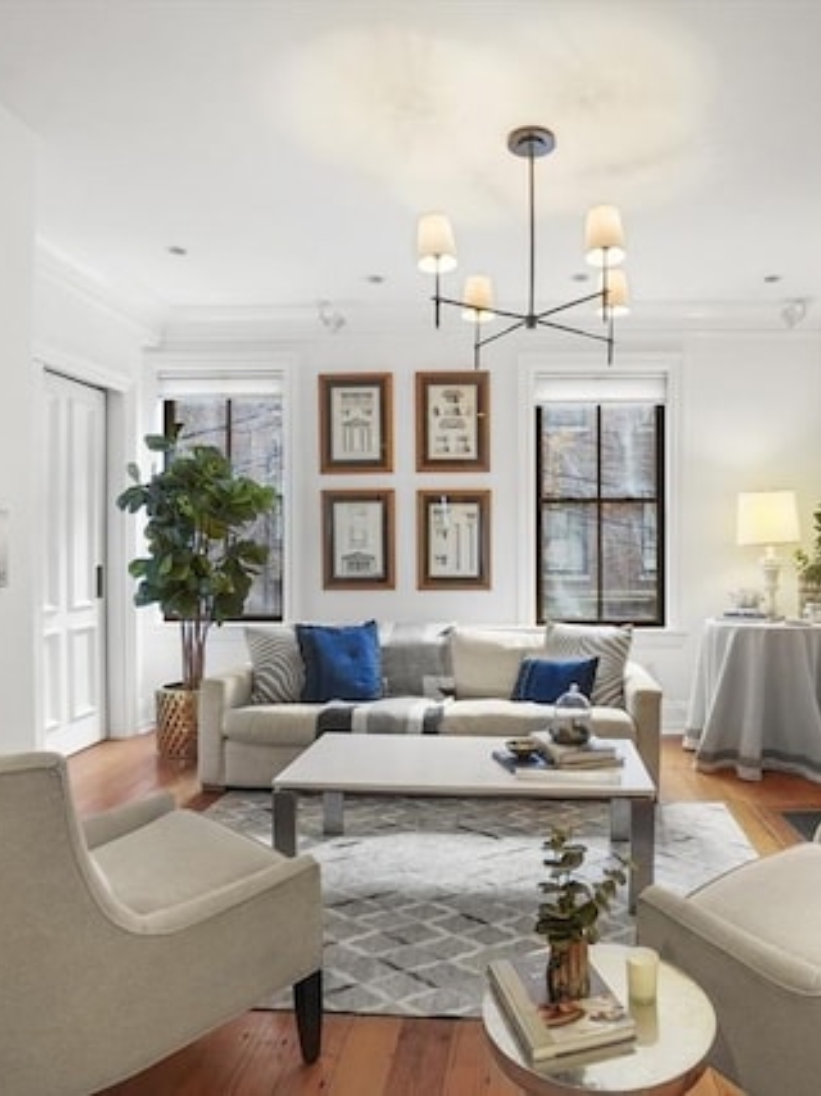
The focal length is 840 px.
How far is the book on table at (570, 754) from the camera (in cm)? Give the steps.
Opposite edges: (539, 748), (621, 759)
Real span ≈ 28.3 cm
Span in pixels = sqrt((621 - 539)^2 + (759 - 748)^2) = 83 px
Distance from the camera = focal length * real span / span in pixels = 840 * 28.3 / 83 = 286.4 cm
